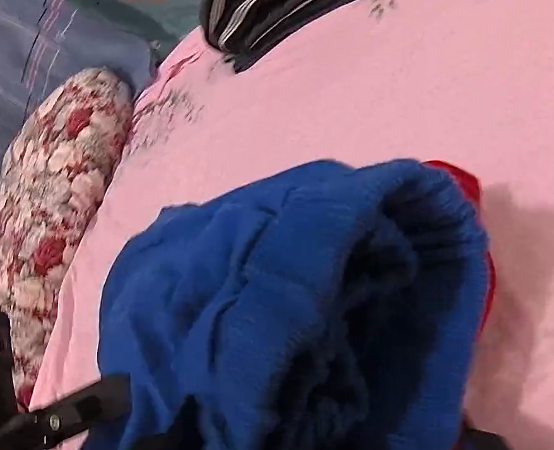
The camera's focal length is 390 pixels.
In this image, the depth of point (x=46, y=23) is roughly 66.3 centimetres.
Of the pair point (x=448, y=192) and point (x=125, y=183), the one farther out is point (x=125, y=183).
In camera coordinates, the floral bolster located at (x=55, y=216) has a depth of 61.3 centimetres.
